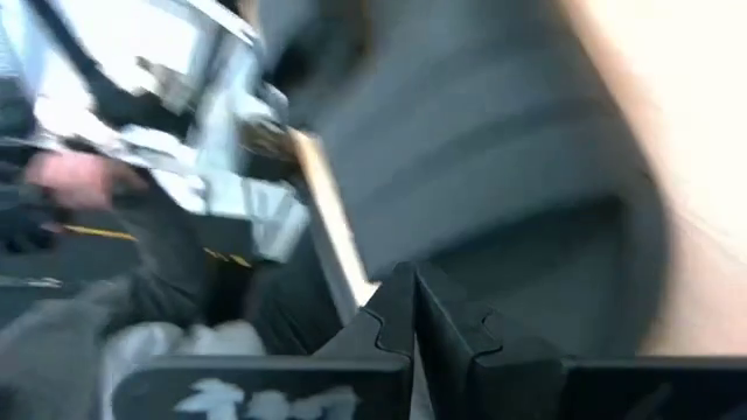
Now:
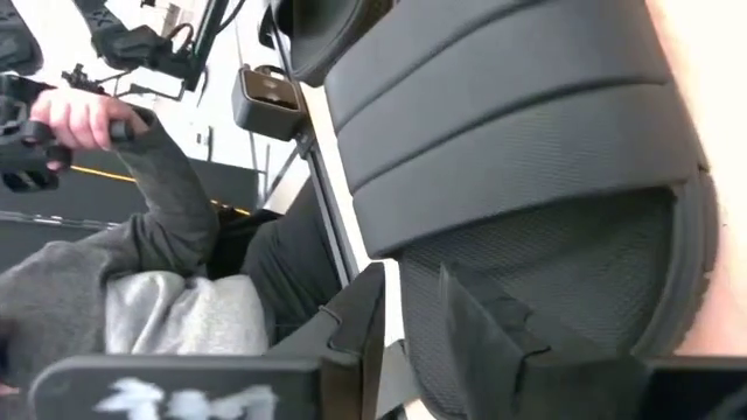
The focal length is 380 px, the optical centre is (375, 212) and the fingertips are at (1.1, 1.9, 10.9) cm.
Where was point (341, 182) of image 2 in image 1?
[337, 221]
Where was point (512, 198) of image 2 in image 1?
[491, 209]
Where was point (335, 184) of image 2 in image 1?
[331, 223]
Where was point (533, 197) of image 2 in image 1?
[508, 207]
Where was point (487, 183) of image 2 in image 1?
[467, 197]
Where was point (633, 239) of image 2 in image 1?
[595, 257]
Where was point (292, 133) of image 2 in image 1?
[288, 179]
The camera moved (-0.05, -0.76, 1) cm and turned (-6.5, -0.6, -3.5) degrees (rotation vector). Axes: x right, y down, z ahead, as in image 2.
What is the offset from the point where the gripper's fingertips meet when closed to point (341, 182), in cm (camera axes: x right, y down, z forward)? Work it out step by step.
Match in image 1: (337, 221)
Lens distortion: small
With the camera's turn undone = (337, 221) rotated by (6.5, 0.6, 3.5) degrees = (342, 176)
Shift in y = 176 - 182 = -6 px, too small to triangulate
Depth: about 24.8 cm
Right of the camera = (x - centre x) * depth / focal length = (341 - 375) * 24.8 / 380 = -2.2 cm
Down from the camera = (y - centre y) * depth / focal length = (182 - 212) * 24.8 / 380 = -2.0 cm
Offset = (right, down, depth) - fingertips = (-2.2, -2.0, 24.8) - (1.1, 1.9, 10.9) = (-3.3, -3.9, 13.9) cm
Is that point where the fingertips would close? no
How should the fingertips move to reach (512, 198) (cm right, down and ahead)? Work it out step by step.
Match in image 1: (491, 209)
Lens distortion: small
With the camera's turn undone = (491, 209) rotated by (6.5, 0.6, 3.5) degrees = (497, 173)
Shift in y = 173 - 198 = -25 px
Pixels from centre = 173 - 212 = -39 px
Depth = (focal length * move down - pixels from centre * move ahead) / shift = (380 * (-0.76) - (-39) * 1) / (-25) = (-288.8 - (-39)) / (-25) = -249.8 / (-25) = 10.0 cm
Right of the camera = (x - centre x) * depth / focal length = (512 - 375) * 10.0 / 380 = 3.6 cm
Down from the camera = (y - centre y) * depth / focal length = (198 - 212) * 10.0 / 380 = -0.4 cm
Offset = (right, down, depth) - fingertips = (3.6, -0.4, 10.0) - (1.1, 1.9, 10.9) = (2.5, -2.3, -0.9) cm
Is that point where the fingertips would close? no
